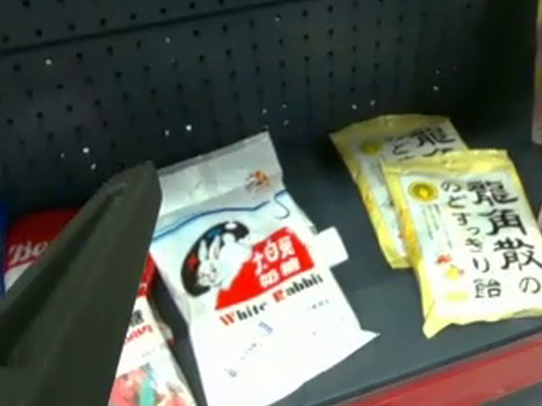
camera depth of the spot at pixel (421, 123): 63.0 cm
camera depth of the spot at pixel (190, 199): 52.7 cm
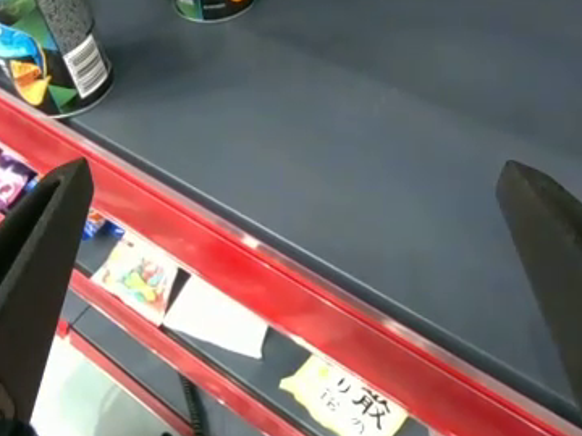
camera depth of the spot at pixel (109, 165): 30.4 cm
camera depth of the spot at pixel (521, 109): 32.3 cm
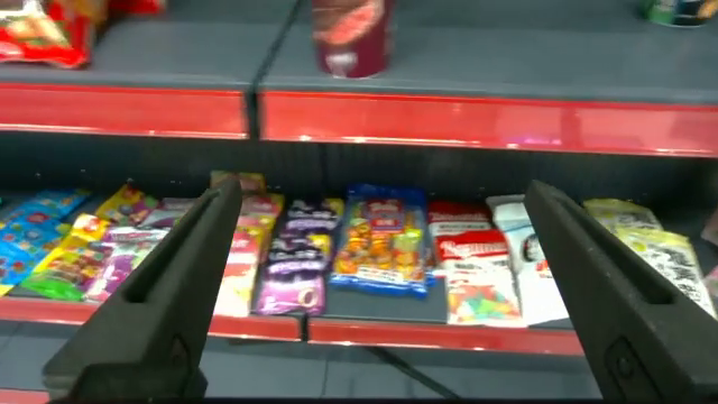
camera depth of the spot at pixel (309, 245): 68.4 cm
camera depth of the spot at pixel (221, 46): 36.4 cm
